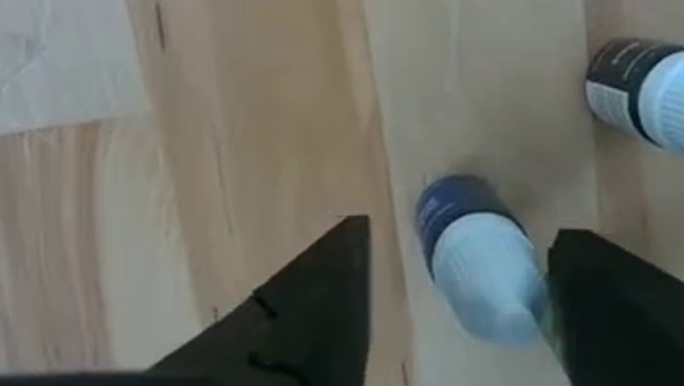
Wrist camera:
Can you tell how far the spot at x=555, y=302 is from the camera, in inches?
roughly 3.9 in
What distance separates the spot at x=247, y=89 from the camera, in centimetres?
roughly 12.5 cm
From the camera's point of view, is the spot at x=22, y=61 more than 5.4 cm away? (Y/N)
Y
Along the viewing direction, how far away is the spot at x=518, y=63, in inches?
roughly 4.9 in
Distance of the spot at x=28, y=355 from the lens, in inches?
roughly 5.5 in
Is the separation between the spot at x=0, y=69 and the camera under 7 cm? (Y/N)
N
